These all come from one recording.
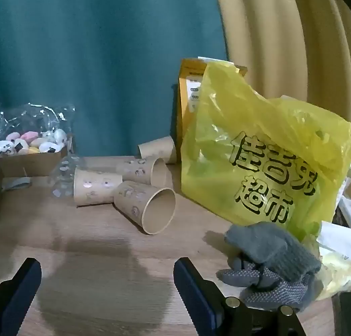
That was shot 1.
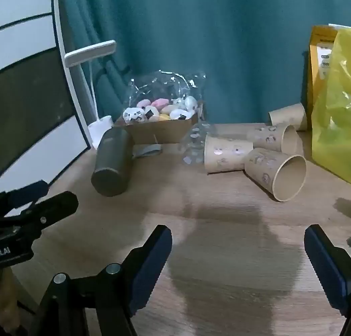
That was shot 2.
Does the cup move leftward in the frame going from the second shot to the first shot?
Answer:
yes
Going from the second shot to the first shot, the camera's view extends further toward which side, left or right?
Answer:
right
